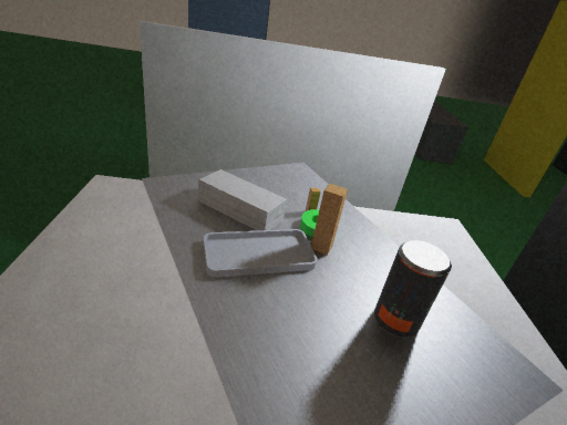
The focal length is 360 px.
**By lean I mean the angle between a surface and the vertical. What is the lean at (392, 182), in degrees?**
0

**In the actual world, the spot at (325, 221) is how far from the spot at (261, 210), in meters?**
0.111

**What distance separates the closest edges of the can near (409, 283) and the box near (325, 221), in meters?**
0.123

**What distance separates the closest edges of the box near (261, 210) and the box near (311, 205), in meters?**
0.055

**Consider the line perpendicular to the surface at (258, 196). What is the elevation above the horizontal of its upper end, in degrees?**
90

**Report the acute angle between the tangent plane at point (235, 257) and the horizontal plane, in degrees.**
0

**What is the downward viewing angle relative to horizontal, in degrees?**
33

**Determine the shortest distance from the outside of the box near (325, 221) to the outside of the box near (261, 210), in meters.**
0.078

